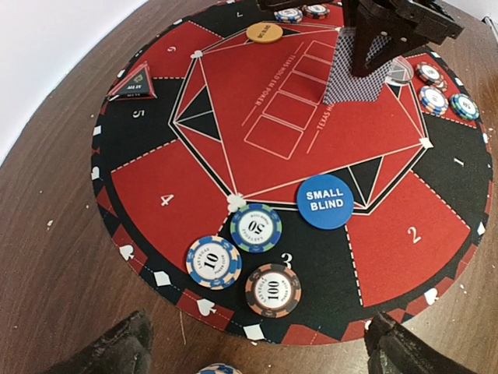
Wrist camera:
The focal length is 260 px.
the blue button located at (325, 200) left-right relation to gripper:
Right.
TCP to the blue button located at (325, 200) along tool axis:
12.8 cm.
